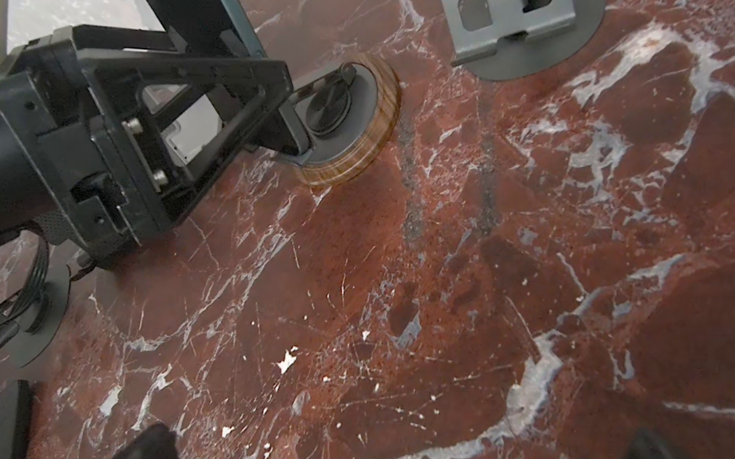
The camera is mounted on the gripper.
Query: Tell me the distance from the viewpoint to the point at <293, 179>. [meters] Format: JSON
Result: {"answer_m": 0.307}
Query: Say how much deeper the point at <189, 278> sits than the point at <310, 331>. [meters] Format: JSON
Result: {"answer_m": 0.076}
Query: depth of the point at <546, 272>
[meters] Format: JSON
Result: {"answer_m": 0.194}
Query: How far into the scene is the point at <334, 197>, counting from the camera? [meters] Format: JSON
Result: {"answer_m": 0.280}
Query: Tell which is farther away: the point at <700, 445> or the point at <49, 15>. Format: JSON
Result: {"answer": "point at <49, 15>"}
